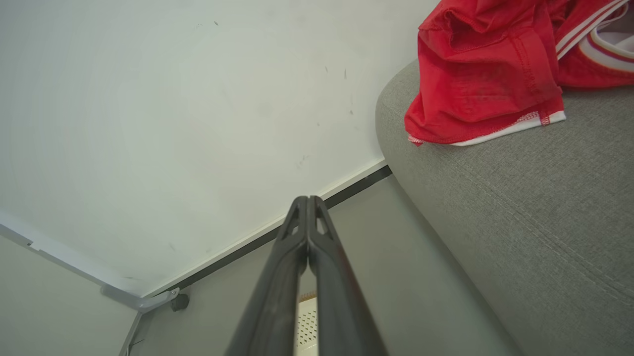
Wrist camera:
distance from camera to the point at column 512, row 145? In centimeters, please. 21 centimeters or so.
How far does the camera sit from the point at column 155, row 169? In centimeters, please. About 65 centimeters from the camera.
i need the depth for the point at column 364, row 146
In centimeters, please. 68 centimeters, roughly.
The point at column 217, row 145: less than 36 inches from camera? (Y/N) Y
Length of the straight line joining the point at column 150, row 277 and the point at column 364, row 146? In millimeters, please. I'd say 927 millimeters.
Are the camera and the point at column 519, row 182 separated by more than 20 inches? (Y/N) N
